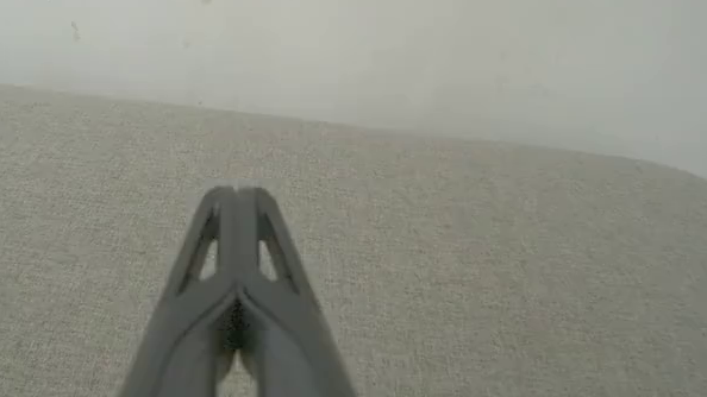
Seen from the camera, the spot at pixel (504, 275) lies at a depth of 0.342 m.
In the real scene, the spot at pixel (471, 247) and the spot at pixel (687, 331) are separated by 0.112 m, point to point.
Compared with the spot at pixel (609, 294), the spot at pixel (168, 17) is farther from the lens by 0.146 m.
The estimated distance from the spot at pixel (609, 294) to the spot at pixel (504, 275) is 0.058 m.
The depth of the spot at pixel (171, 206) is 0.325 m.
The scene depth at the spot at pixel (471, 247) is 0.354 m.
The camera is separated from the spot at pixel (687, 331) by 0.344 m.
Relative to the camera, the spot at pixel (468, 226) sits at a depth of 0.371 m.
